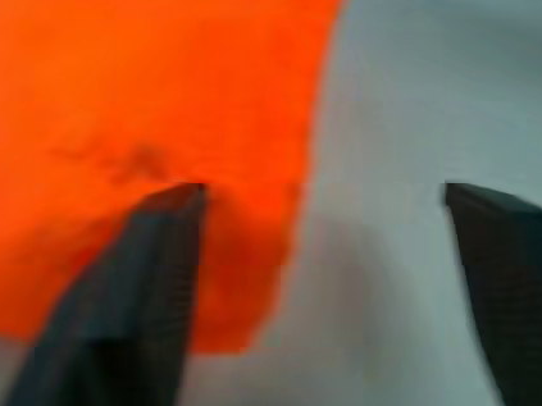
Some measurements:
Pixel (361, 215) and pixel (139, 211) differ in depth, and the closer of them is pixel (139, 211).
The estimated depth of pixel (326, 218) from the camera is 12.3 centimetres.
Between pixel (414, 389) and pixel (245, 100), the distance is 7.5 centimetres.
